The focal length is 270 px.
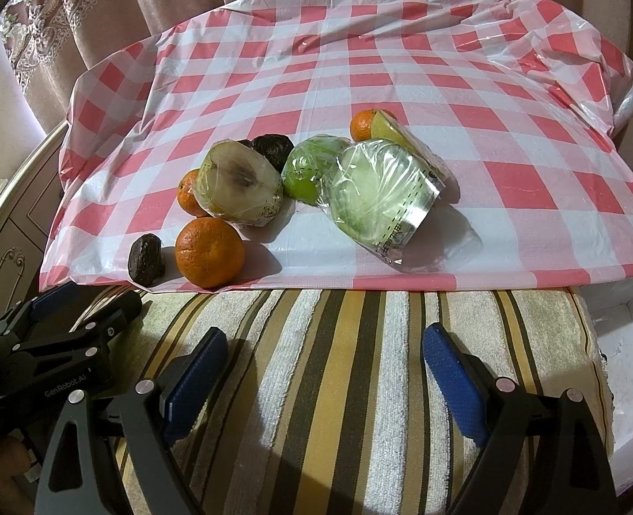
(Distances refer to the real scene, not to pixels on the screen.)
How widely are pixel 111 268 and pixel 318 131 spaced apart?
0.241 meters

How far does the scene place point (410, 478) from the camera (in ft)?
0.204

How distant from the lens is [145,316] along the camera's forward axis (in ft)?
0.463

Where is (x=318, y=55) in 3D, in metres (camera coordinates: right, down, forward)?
(0.000, -0.389, 0.419)

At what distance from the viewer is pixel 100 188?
0.925ft

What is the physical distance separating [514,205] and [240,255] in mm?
196

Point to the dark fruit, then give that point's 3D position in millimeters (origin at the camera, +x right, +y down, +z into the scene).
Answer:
[146, 259], at (-123, 2, 170)

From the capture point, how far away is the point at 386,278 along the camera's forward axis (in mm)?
147

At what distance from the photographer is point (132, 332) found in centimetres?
13.1

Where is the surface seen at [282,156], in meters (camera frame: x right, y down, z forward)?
(-0.028, -0.080, 0.205)

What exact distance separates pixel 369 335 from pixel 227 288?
87mm

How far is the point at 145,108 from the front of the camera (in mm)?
373

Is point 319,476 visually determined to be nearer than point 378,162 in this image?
Yes

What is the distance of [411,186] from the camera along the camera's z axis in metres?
0.129

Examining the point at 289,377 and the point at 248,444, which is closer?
the point at 248,444

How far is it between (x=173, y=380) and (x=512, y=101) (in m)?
0.426

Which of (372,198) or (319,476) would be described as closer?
(319,476)

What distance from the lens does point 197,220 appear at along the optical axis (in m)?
0.155
